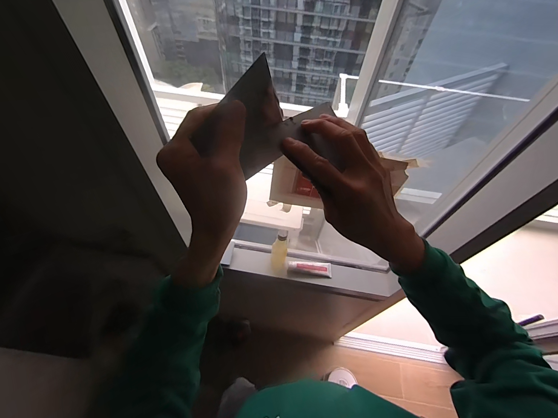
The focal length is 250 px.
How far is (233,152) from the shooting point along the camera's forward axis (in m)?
0.212

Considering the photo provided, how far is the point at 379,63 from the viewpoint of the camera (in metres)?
1.009

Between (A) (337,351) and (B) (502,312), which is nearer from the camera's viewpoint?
(B) (502,312)

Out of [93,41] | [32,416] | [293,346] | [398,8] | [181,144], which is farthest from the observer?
[293,346]

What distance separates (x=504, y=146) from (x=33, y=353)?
1.683 metres

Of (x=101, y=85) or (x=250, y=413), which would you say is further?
(x=250, y=413)

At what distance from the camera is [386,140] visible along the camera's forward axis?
7.554 feet

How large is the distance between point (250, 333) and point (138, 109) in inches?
61.01

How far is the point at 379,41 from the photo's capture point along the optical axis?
0.989 metres

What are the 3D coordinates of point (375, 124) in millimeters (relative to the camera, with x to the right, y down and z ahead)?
(865, -761, 2240)

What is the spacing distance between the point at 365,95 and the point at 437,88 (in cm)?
96.2

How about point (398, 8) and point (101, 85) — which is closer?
point (101, 85)

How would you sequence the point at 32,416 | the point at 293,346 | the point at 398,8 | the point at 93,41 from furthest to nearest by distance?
the point at 293,346 > the point at 32,416 > the point at 398,8 > the point at 93,41

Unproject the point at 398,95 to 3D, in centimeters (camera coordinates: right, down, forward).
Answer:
(91.1, -87.0, 191.1)

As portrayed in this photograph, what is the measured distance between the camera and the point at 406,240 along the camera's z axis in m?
0.278

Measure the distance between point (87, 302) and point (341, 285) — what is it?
50.80 inches

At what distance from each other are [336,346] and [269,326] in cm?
53.5

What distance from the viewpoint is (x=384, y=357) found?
1.754m

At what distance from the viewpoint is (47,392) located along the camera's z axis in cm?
102.2

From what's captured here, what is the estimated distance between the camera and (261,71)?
226 millimetres

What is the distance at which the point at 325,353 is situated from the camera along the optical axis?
1.713 metres

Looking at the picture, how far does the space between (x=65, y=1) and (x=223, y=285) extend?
58.26 inches

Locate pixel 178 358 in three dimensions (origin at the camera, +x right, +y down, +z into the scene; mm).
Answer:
(-118, 176, 295)
